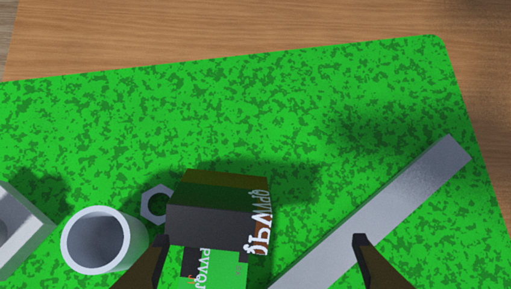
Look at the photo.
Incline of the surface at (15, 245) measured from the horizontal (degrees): 0
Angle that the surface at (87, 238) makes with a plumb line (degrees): 0
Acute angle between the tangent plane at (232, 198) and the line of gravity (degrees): 29
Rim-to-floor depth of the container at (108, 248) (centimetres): 6.6
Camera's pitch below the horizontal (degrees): 73
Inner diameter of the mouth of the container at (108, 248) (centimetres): 4.0
